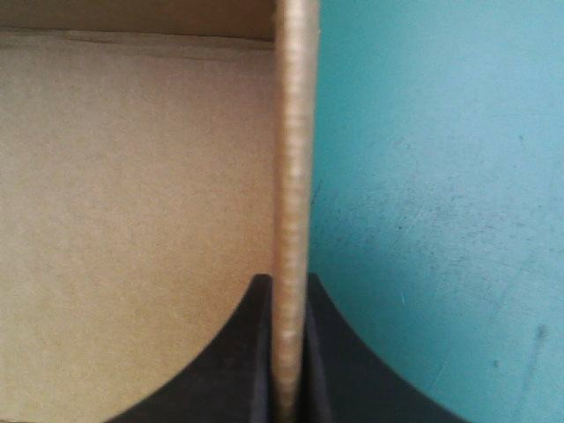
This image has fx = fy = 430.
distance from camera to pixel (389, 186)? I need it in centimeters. Around 37.0 centimeters
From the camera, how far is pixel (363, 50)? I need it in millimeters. Around 410 millimeters
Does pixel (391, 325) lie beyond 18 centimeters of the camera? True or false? True
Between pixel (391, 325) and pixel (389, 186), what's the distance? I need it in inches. Around 4.4 inches
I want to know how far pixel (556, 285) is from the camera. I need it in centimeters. Around 31.2 centimeters
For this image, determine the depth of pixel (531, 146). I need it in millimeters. Around 341 millimeters
